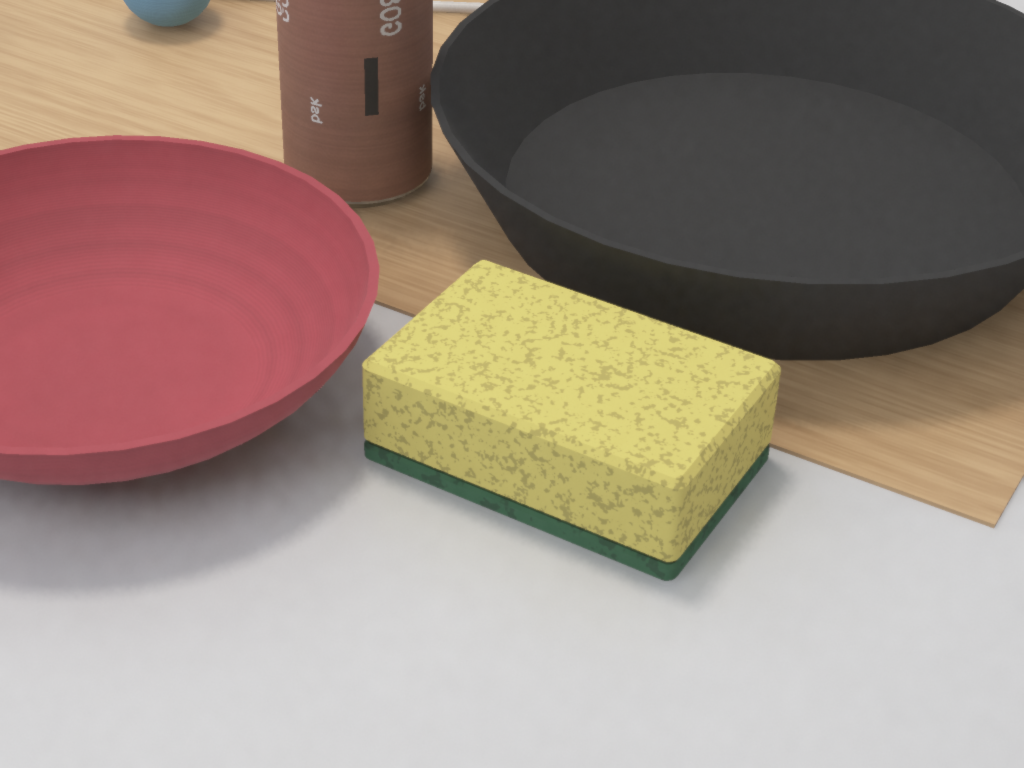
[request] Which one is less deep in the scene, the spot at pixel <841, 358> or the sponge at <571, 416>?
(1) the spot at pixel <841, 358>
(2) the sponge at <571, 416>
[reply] (2)
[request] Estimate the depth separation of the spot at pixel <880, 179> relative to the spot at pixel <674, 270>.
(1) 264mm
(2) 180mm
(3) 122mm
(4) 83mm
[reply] (3)
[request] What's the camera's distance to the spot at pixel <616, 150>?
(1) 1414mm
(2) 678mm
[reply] (2)
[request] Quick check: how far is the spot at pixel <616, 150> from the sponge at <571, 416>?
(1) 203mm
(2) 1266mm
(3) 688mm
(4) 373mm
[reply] (1)
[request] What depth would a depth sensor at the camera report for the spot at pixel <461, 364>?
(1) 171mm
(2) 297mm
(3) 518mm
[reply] (3)
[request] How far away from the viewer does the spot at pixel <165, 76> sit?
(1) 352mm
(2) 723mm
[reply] (2)
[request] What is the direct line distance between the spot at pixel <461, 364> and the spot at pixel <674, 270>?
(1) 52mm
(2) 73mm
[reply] (2)
